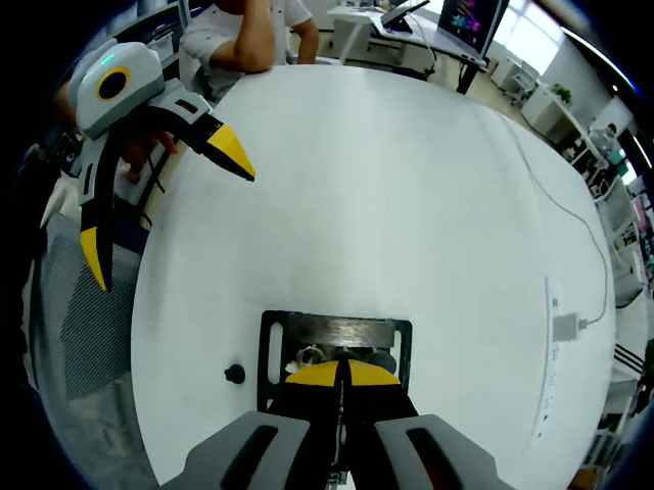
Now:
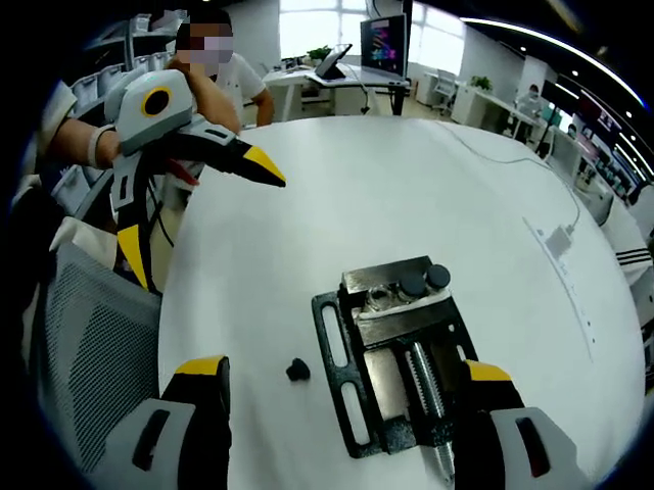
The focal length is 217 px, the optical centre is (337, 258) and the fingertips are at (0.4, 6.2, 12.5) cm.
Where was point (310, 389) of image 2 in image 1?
[241, 393]
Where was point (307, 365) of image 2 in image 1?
[245, 373]
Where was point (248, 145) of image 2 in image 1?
[219, 123]
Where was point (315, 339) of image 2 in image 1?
[256, 352]
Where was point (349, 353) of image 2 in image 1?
[281, 378]
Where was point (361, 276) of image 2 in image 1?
[307, 325]
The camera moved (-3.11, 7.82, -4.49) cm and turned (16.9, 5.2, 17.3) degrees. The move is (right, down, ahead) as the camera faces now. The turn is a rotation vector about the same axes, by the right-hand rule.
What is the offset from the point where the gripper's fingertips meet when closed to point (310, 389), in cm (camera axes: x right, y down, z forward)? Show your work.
Match in image 1: (241, 393)
Lens distortion: too large to triangulate
Depth by eye ≈ 15.2 cm
Right of the camera ≈ -2.2 cm
Down from the camera ≈ 10.6 cm
Offset = (right, down, depth) - fingertips = (-2.2, 10.6, 15.2) - (0.4, 6.2, 12.5) = (-2.6, 4.4, 2.7) cm
Between the fingers? no
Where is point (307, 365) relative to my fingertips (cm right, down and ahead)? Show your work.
Match in image 1: (245, 373)
Lens distortion: too large to triangulate
Depth by eye ≈ 16.4 cm
Right of the camera ≈ -2.4 cm
Down from the camera ≈ 9.0 cm
Offset = (right, down, depth) - fingertips = (-2.4, 9.0, 16.4) - (0.4, 6.2, 12.5) = (-2.8, 2.8, 3.9) cm
Between the fingers? no
